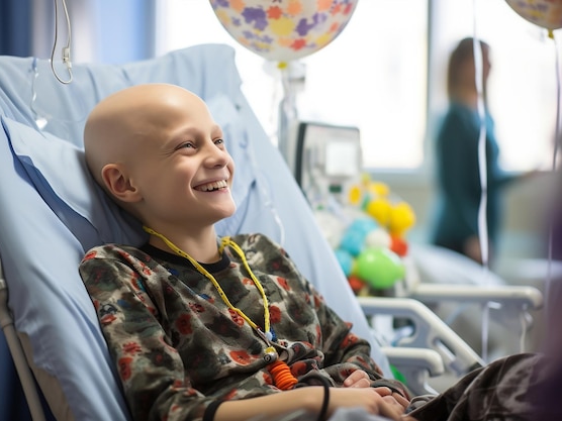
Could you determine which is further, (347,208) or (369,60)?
(369,60)

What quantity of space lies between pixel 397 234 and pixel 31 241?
5.07 feet

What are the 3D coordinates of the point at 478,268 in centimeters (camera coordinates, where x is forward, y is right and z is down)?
(379, 91, 26)

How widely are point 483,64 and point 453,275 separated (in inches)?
47.1

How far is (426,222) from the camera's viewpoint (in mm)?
4904

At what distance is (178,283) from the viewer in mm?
1357

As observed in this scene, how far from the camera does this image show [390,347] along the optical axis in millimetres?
1821

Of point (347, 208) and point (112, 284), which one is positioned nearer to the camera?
point (112, 284)

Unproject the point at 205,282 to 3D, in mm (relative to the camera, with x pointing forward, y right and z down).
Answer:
(1418, -129, 123)

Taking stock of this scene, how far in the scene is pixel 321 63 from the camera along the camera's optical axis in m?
4.78

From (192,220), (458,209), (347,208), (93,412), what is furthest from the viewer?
(458,209)

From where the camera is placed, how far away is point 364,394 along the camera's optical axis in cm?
117

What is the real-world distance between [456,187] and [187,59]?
264 centimetres

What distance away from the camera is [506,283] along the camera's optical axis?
14.6 feet

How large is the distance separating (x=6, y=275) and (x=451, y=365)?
1131mm

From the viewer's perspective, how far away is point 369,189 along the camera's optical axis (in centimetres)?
270

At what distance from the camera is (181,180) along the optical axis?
55.6 inches

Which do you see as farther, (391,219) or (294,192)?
(391,219)

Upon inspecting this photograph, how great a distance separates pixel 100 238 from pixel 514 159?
3.71 meters

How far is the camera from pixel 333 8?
1947 mm

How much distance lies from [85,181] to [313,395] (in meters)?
0.61

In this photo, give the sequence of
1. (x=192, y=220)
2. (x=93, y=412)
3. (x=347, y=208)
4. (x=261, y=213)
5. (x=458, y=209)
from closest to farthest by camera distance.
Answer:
(x=93, y=412), (x=192, y=220), (x=261, y=213), (x=347, y=208), (x=458, y=209)

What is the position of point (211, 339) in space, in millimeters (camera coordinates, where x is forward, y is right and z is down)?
(1317, -111, 207)
